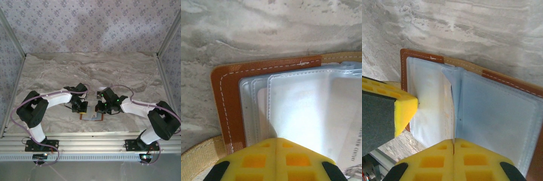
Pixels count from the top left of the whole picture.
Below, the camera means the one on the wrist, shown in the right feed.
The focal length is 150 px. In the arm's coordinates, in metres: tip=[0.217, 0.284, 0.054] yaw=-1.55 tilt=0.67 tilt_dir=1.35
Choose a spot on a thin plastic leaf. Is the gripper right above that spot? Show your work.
Thin plastic leaf: at (451, 102)
Going straight down, the gripper lands at: (476, 127)
Error right in the picture ~ -0.023 m
Error up in the picture ~ 0.016 m
Picture right, in the arm's axes = (cos(yaw), sin(yaw)) = (cos(-1.55), sin(-1.55)) = (0.021, -1.000)
Picture up, in the arm's axes = (-sin(yaw), cos(yaw)) = (1.000, 0.021)
Move = error right * picture right + error up * picture up = -0.023 * (0.021, -1.000) + 0.016 * (1.000, 0.021) = (0.016, 0.023) m
Target = tip + move = (0.217, 0.284) + (0.016, 0.023) = (0.233, 0.307) m
Length of the move = sqrt(0.016**2 + 0.023**2) = 0.028 m
Lined up (within 0.02 m)? 0.028 >= 0.02, so no
